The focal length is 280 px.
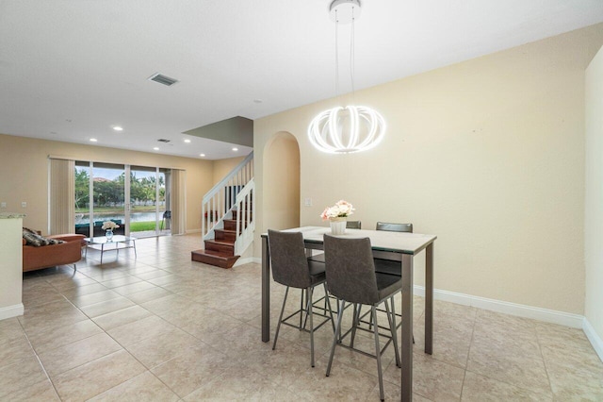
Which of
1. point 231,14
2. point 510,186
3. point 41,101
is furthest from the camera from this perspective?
point 41,101

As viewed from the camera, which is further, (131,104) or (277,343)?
(131,104)

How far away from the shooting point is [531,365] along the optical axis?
6.64 feet

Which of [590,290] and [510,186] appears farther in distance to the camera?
[510,186]

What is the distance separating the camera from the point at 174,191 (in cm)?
947

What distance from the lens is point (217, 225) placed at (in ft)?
18.9

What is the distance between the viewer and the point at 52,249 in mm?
4262

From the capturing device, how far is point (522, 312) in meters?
2.82

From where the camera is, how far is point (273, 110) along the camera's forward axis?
4.81m

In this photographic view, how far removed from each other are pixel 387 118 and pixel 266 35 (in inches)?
74.1

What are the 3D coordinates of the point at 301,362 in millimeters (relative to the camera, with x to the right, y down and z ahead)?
(4, 1222, 2080)

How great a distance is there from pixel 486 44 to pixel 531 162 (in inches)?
50.1

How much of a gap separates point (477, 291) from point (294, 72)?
330 centimetres

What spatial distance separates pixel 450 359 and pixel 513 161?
2068 mm

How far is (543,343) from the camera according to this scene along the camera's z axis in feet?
7.61

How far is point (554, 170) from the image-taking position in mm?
2666

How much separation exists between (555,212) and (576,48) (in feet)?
5.10

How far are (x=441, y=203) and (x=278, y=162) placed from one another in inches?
125

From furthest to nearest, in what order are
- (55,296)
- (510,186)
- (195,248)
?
(195,248), (55,296), (510,186)

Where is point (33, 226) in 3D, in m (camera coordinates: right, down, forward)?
(-6.49, 0.60, 6.66)

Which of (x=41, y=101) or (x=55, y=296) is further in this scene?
(x=41, y=101)

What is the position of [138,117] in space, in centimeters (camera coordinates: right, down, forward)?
(-301, -154, 509)

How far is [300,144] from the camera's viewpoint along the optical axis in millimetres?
4648
